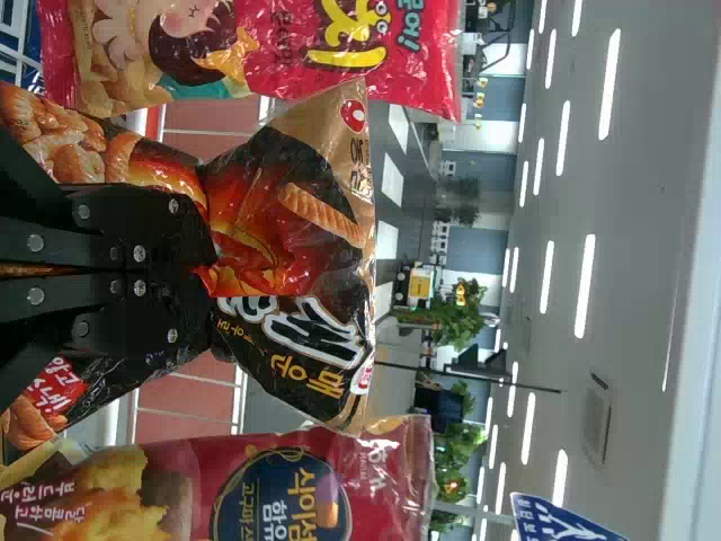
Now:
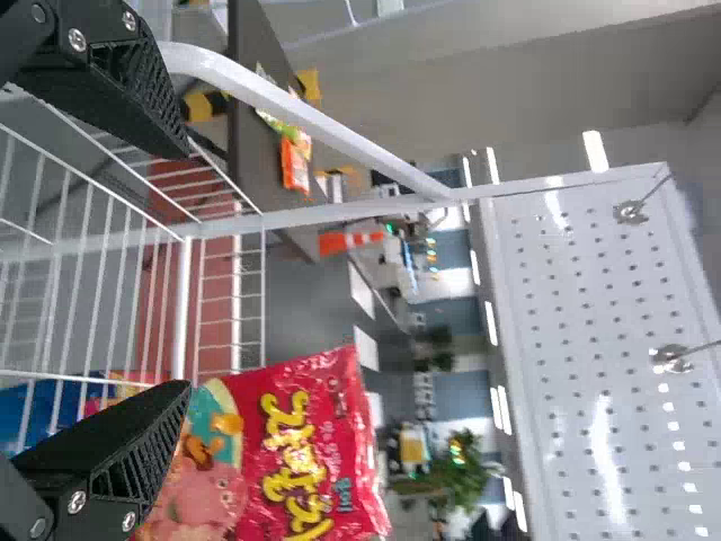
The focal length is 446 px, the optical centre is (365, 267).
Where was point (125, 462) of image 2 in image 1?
on the gripper
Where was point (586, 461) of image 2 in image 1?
out of view
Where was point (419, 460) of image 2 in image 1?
[424, 296]
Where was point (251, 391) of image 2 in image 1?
out of view
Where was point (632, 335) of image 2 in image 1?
out of view
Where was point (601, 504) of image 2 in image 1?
out of view
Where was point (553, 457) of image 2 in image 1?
out of view
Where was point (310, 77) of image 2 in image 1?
out of view
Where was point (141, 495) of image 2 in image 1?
on the gripper
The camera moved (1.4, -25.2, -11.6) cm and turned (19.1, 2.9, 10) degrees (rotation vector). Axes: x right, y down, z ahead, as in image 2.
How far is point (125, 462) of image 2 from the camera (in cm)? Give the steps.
Match in image 1: it moves with the camera, so can't triangulate
Depth by eye ~ 10.7 cm
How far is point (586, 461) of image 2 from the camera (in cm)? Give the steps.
Match in image 1: out of view, so can't triangulate
Depth by eye ~ 37.3 cm
